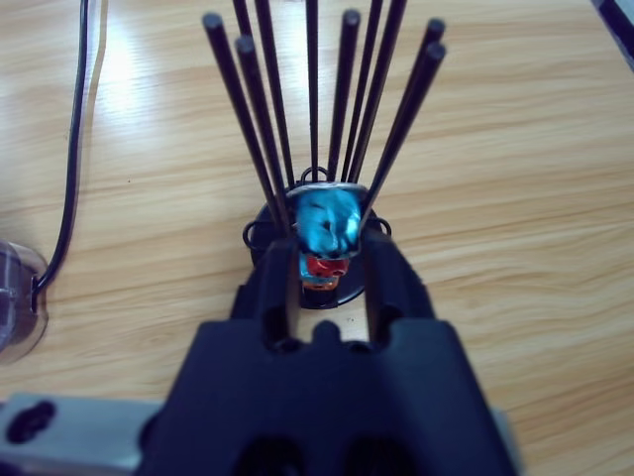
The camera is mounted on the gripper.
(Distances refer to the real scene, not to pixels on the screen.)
Q: distance between the point at (546, 440) and the point at (52, 392)? Tell me briefly.
=> Somewhere around 37.1 centimeters.
Distance from camera: which is greater, the point at (585, 131) or the point at (52, 392)? Answer in a sentence.
=> The farther one is the point at (585, 131).
What distance separates the point at (243, 244) from the camera? Answer in a sentence.
=> The point at (243, 244) sits about 24.7 centimeters away.
Depth estimate for the point at (45, 239), please. Tell me briefly.
=> Around 23.9 centimeters.
Camera-to-point at (518, 152) range? Answer in a sentence.
=> The point at (518, 152) sits about 28.4 centimeters away.
